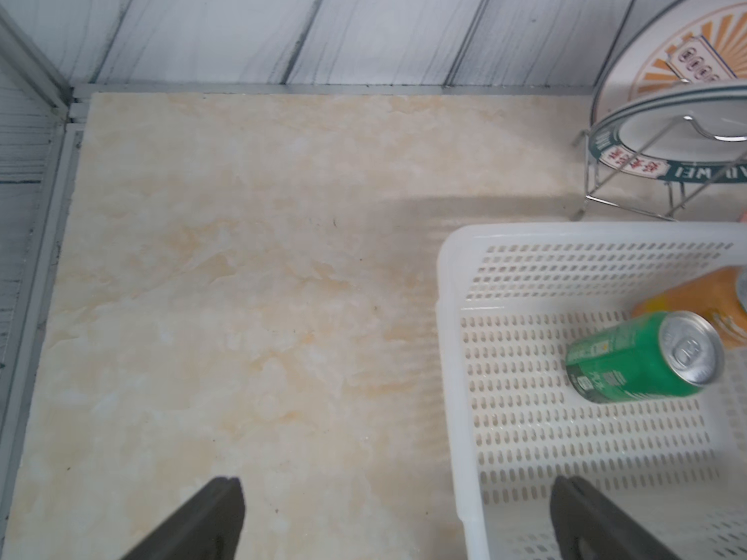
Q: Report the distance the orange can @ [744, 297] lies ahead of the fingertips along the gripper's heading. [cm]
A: 17.5 cm
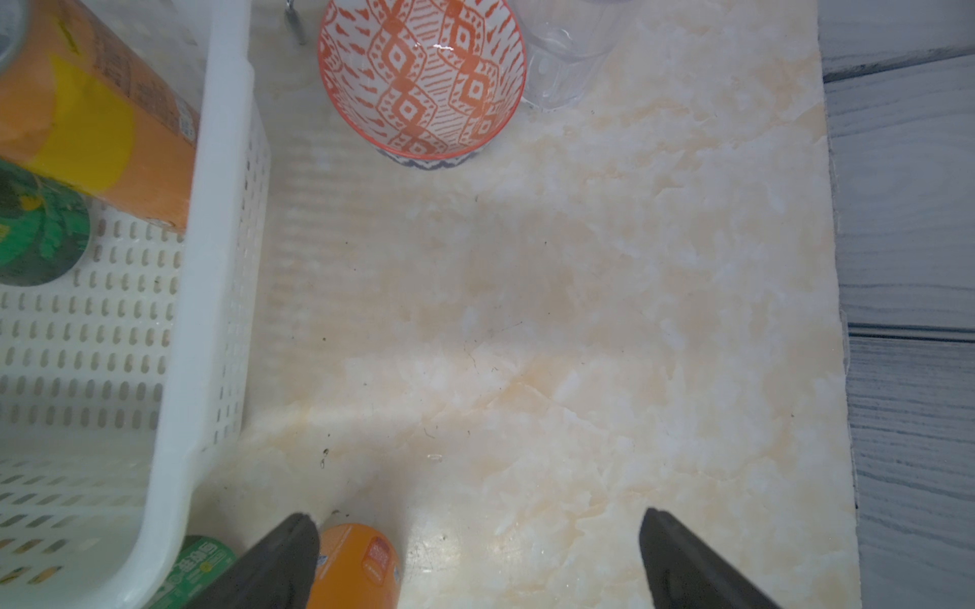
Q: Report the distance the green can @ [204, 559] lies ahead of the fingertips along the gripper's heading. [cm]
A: 5.0 cm
